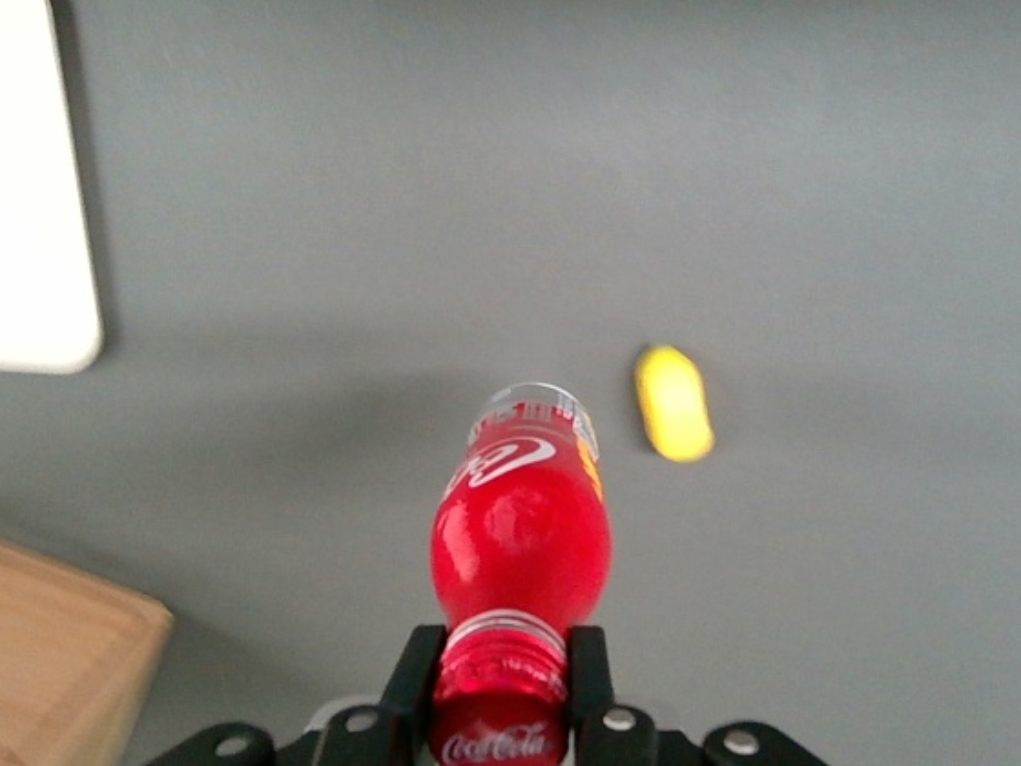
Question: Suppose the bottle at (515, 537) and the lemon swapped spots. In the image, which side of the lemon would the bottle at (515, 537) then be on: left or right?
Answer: right

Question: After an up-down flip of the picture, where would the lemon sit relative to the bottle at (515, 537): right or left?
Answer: right

